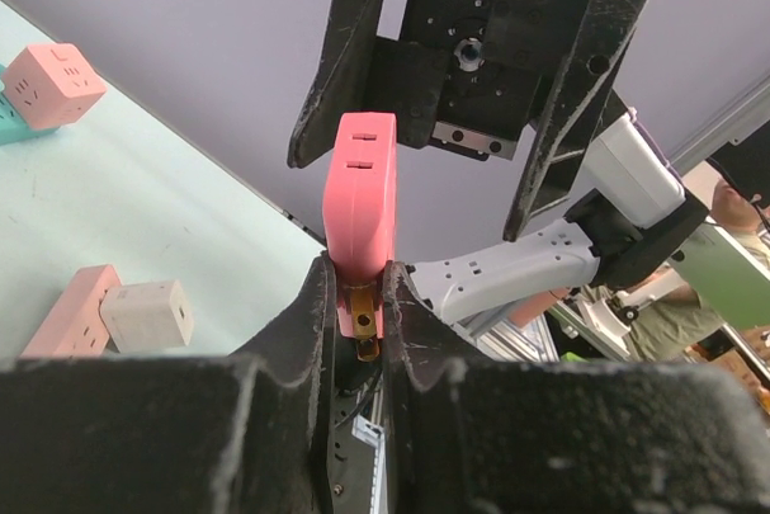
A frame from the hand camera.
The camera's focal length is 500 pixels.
Query: Should someone behind the camera, looking the same way, grab the plug at (52, 85) with their left or right hand to avoid reaching across their body?
Result: left
Query: If the robot's leftward approach in the camera view was meant to end in line with the plug at (52, 85), which error did it make, overshot or stopped short?
Result: stopped short
